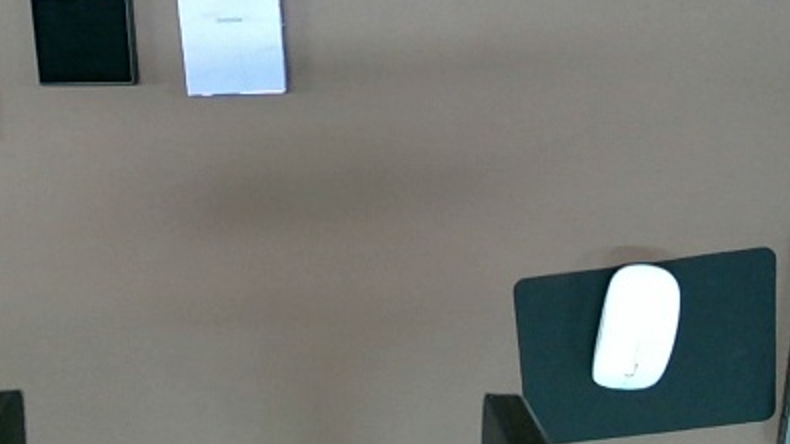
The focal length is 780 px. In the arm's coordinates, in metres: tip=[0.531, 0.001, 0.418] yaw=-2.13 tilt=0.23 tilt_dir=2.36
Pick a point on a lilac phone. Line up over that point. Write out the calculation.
Lilac phone: pixel (231, 37)
Spot straight below the gripper: (319, 23)
Offset right in the image ~ -0.064 m
Offset up in the image ~ -0.007 m
Image right, in the arm's axes = (cos(yaw), sin(yaw)) = (cos(-2.13), sin(-2.13)) = (-0.531, -0.848)
Image up, in the arm's axes = (-sin(yaw), cos(yaw)) = (0.848, -0.531)
Move = offset right * image right + offset up * image up = -0.064 * (-0.531, -0.848) + (-0.007) * (0.848, -0.531) = (0.028, 0.058) m
Target = tip + move = (0.531, 0.001) + (0.028, 0.058) = (0.559, 0.059) m
Distance to move = sqrt(0.028**2 + 0.058**2) = 0.064 m
Lined up before moving (within 0.02 m)? 0.064 >= 0.02, so no
